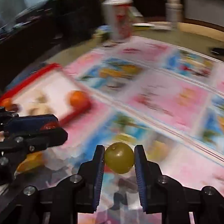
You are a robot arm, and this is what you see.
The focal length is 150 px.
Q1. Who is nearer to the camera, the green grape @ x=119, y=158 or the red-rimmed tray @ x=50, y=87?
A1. green grape

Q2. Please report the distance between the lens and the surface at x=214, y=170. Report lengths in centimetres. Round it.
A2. 18

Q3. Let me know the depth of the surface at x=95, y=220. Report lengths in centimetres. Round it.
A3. 17

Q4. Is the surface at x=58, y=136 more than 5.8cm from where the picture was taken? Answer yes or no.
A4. yes

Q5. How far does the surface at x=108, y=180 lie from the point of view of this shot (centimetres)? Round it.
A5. 20

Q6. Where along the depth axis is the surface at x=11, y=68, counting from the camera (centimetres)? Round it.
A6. 108

